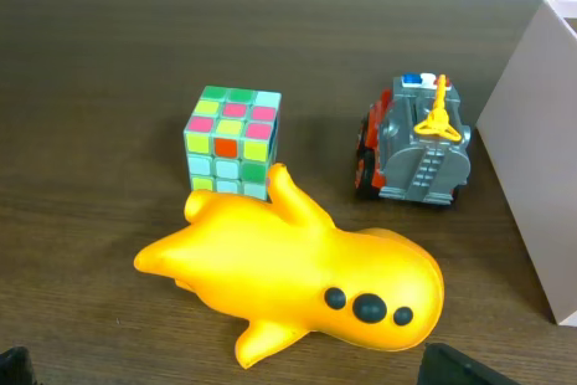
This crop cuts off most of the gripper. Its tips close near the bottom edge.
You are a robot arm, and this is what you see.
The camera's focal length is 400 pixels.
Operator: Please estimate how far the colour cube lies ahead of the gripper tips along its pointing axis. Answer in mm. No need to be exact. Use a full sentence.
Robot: Depth-wise, along the approach, the colour cube lies in front of the fingers by 189 millimeters.
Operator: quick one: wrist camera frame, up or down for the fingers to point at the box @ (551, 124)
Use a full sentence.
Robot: In the gripper's camera frame, the direction toward the box @ (551, 124) is up.
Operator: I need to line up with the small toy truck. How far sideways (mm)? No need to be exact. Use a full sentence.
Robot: Measured left/right from the fingertips, the small toy truck sits 103 millimeters to the right.
